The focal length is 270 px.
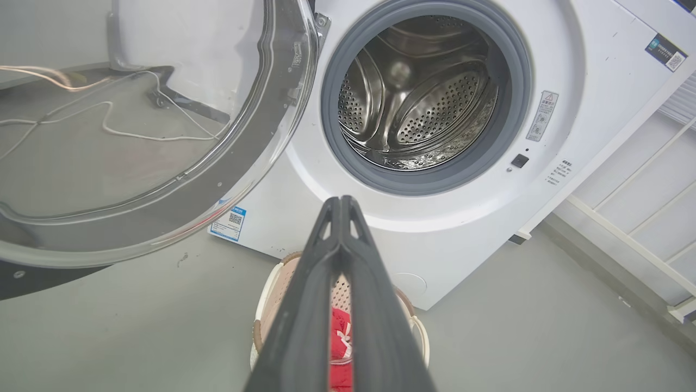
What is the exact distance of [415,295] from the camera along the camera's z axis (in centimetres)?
69.3

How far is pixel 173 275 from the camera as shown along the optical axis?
1.848ft

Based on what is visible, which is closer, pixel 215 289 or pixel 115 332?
pixel 115 332

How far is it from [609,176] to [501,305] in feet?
3.906

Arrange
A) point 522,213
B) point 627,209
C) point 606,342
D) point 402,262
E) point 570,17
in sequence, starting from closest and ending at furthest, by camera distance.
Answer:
point 570,17 < point 522,213 < point 402,262 < point 606,342 < point 627,209

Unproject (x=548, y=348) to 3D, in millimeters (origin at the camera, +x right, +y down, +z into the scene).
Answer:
(660, 520, 832)

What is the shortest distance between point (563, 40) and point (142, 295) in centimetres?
84.2

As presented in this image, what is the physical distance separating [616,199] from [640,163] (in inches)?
8.89

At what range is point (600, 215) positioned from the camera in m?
1.511

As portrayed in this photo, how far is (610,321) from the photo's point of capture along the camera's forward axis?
109.6 centimetres

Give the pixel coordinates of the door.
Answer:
(162, 108)

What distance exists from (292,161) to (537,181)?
17.88 inches

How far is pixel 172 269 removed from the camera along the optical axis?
57.4 cm

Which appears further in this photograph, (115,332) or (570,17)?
(115,332)

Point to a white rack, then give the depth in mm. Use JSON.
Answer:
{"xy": [639, 247], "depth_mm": 1393}

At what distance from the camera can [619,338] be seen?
1.018 m

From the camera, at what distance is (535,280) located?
3.669 feet

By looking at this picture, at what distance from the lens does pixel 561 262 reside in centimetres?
133.9

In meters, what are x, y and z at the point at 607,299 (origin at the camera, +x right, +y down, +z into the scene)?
(1.277, 0.544, 1.232)
